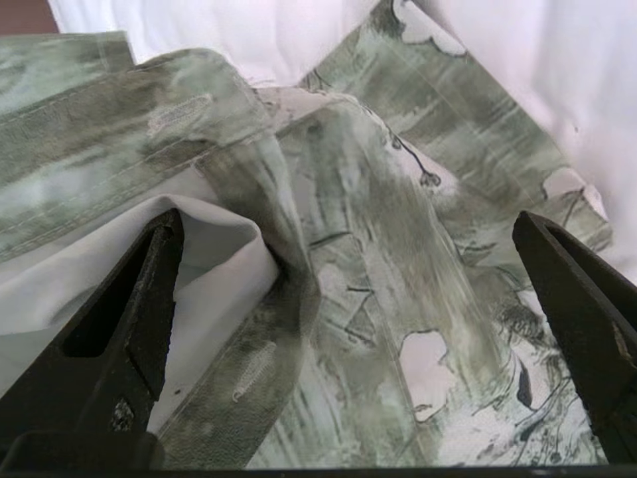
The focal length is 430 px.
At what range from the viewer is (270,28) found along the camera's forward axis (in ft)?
1.064

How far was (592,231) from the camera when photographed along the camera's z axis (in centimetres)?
19.1

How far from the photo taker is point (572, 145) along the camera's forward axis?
0.195 meters

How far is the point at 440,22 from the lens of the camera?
0.750ft

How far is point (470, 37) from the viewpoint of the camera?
21.9cm

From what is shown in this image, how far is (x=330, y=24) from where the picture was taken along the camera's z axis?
0.284 metres

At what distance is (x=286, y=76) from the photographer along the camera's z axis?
13.23 inches

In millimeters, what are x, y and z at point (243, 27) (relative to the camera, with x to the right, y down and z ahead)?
(-61, -171, 345)

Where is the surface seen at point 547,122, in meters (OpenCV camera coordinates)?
(0.108, -0.055, 0.201)

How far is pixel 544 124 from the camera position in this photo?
0.661ft

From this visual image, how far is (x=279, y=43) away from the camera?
0.325m
